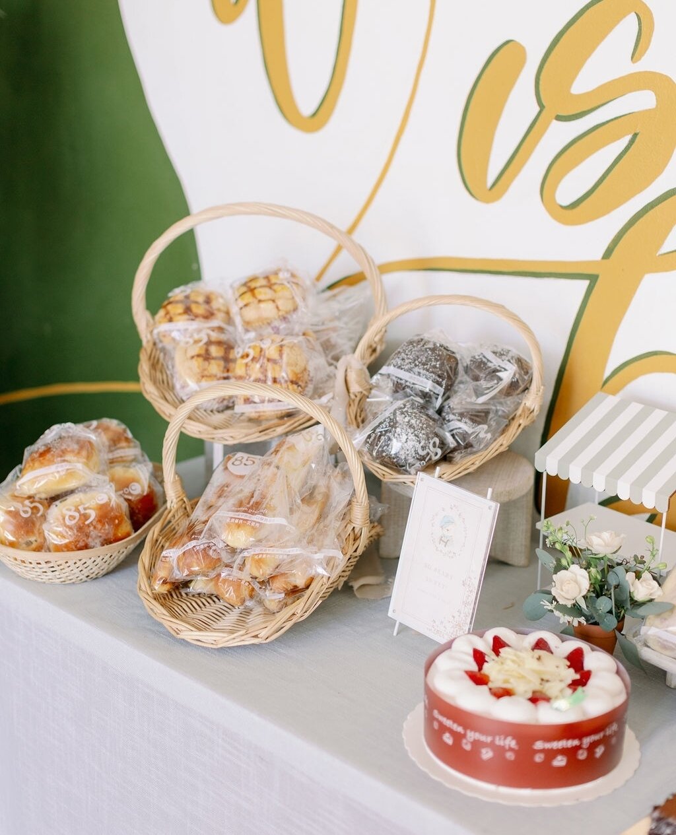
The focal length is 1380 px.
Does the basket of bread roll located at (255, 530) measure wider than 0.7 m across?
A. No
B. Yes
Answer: A. No
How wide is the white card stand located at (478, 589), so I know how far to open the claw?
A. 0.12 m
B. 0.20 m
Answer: A. 0.12 m
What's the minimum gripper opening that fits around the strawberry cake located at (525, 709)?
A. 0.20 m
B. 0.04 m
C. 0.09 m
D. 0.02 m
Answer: A. 0.20 m
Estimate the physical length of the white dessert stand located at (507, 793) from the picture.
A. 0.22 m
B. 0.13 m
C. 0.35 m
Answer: A. 0.22 m
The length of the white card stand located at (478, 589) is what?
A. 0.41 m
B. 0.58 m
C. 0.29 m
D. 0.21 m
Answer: D. 0.21 m
